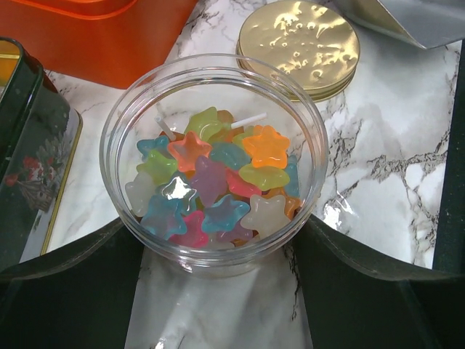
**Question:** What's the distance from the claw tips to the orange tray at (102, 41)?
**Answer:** The orange tray sits 4.5 inches from the gripper's fingertips.

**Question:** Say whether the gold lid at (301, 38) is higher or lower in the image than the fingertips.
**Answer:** The gold lid at (301, 38) is higher in the image.

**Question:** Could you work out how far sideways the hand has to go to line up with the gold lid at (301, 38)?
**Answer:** Compared with the fingertips, the gold lid at (301, 38) sits off to the side by 2.1 inches right.

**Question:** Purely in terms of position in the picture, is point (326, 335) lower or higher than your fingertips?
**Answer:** Point (326, 335) is lower in the picture.

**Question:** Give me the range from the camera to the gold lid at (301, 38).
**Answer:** The gold lid at (301, 38) is at a depth of 7.6 inches.

